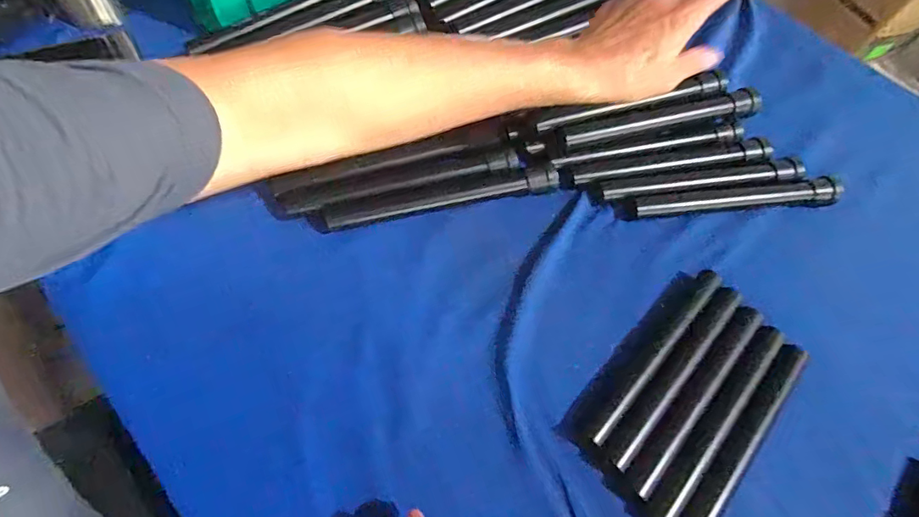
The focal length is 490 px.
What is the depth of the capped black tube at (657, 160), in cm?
56.8
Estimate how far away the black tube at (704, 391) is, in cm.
43.6
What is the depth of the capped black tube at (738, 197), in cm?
55.7
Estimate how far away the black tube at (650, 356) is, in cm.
45.5
